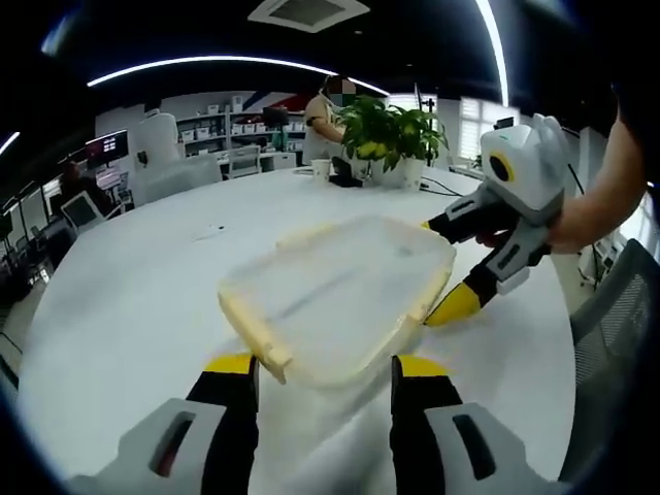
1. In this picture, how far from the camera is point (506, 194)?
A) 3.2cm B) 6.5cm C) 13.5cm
C) 13.5cm
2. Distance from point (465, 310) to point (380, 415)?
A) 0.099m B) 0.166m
A) 0.099m
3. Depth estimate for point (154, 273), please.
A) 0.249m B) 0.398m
A) 0.249m
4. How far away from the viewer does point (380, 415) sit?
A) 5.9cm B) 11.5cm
B) 11.5cm
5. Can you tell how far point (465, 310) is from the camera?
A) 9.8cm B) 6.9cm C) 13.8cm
C) 13.8cm
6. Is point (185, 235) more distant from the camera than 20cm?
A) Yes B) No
A) Yes
